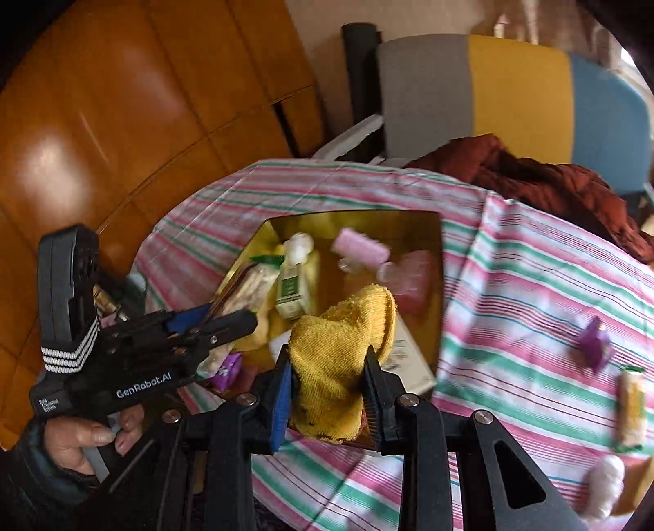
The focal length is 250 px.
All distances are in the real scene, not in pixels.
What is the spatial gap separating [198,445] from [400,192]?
45.8 cm

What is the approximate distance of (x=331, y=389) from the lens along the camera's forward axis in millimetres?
103

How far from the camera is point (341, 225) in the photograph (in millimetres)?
364

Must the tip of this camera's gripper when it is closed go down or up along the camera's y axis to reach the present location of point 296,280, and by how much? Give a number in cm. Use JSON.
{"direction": "up", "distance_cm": 4.4}

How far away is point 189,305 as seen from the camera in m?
0.402

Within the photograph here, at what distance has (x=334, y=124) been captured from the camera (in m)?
1.282

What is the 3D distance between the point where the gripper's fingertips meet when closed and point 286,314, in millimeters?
178

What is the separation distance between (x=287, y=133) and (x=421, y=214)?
3.594 feet

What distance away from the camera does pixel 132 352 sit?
4.39 inches

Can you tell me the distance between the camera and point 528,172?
1.217 feet

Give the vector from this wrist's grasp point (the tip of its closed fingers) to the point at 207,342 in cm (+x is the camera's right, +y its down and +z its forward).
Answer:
(-7.3, -0.2, 1.0)

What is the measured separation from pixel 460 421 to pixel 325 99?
62.20 inches

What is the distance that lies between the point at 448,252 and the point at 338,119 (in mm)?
1319

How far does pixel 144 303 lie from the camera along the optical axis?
0.499 meters

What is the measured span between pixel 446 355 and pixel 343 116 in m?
1.433

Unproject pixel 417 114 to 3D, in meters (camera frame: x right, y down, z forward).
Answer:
(0.348, -0.653, 0.750)

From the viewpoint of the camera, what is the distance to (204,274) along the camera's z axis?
0.446 meters

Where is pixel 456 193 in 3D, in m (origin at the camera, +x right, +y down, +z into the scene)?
(0.231, -0.163, 0.380)

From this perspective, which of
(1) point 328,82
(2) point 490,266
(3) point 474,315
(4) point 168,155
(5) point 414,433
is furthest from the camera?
(1) point 328,82

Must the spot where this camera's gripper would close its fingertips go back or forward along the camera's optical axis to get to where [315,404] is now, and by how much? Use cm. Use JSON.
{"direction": "back", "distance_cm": 2.4}

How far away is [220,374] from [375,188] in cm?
41.2

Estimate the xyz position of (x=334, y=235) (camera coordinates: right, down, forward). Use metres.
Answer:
(0.013, -0.078, 0.384)

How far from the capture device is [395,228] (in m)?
0.332

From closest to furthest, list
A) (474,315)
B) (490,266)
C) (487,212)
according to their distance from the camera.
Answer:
(474,315) < (490,266) < (487,212)

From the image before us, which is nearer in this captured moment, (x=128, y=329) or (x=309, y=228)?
(x=128, y=329)

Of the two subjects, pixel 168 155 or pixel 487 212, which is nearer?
pixel 487 212

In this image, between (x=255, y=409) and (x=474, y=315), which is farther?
(x=474, y=315)
